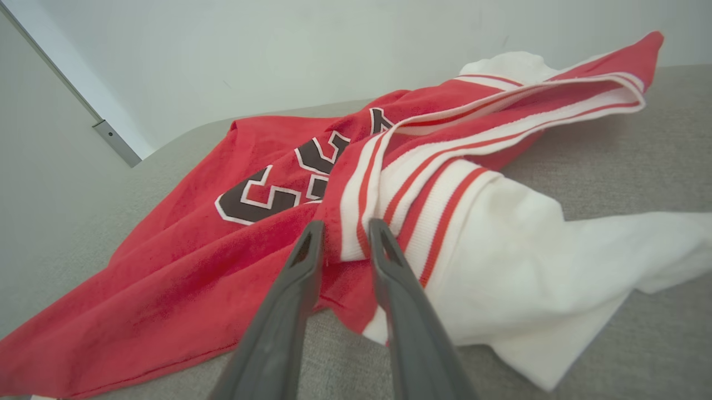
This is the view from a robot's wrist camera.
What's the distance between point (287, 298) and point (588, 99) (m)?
0.182 m
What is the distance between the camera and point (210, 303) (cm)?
14.6 cm
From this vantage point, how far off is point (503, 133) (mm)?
137 mm
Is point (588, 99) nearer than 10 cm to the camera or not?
nope
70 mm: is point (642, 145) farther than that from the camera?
yep
